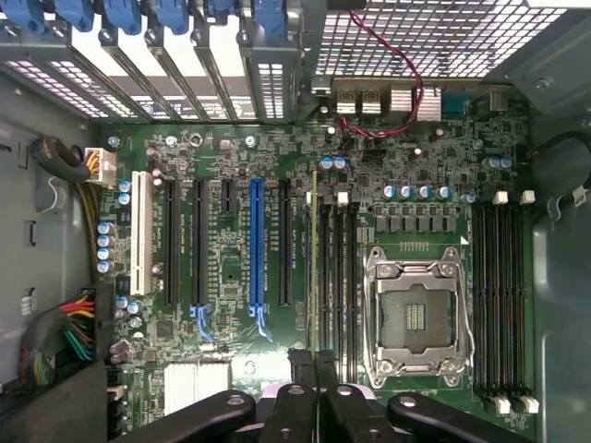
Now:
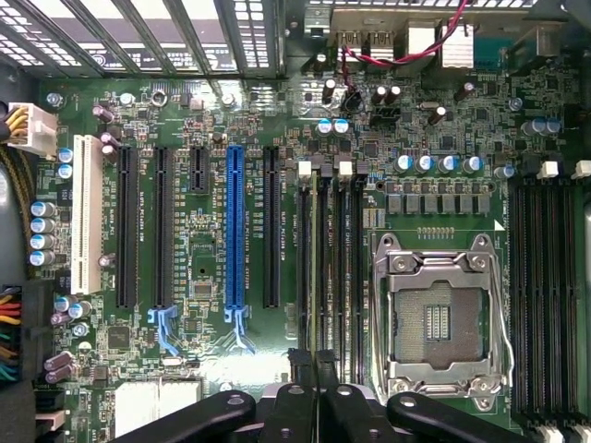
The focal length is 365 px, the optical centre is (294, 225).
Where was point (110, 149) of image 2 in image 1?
[159, 181]
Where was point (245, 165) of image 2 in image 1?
[264, 193]
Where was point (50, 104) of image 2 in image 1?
[110, 145]
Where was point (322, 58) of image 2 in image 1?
[325, 110]
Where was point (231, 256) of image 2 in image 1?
[253, 264]
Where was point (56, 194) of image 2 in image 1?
[116, 216]
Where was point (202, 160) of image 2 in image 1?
[231, 190]
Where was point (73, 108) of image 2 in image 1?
[128, 148]
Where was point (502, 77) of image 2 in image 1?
[467, 122]
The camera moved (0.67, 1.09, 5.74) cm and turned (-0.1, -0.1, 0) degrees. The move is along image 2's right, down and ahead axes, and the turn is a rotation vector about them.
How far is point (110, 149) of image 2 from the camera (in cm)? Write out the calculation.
Match in image 1: (159, 181)
Lens distortion: small
Without the rotation = (159, 181) rotated by (0.1, 0.1, 0) degrees = (160, 180)
Disparity in x = 160 − 110 = 50 px
Pixels from centre = 160 − 294 = -134 px
Depth = (focal length × move right − pixels from centre × move ahead) / disparity = (365 × 0.67 − (-134) × 5.74) / 50 = (244.55 − (-769.16)) / 50 = 1013.71 / 50 = 20.3 cm
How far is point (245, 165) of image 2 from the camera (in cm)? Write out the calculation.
Match in image 1: (264, 193)
Lens distortion: small
Without the rotation = (264, 193) rotated by (0.1, 0.1, 0) degrees = (265, 192)
Disparity in y = 192 − 165 = 27 px
Pixels from centre = 192 − 225 = -33 px
Depth = (focal length × move down − pixels from centre × move ahead) / disparity = (365 × 1.09 − (-33) × 5.74) / 27 = (397.85 − (-189.42)) / 27 = 587.27 / 27 = 21.8 cm
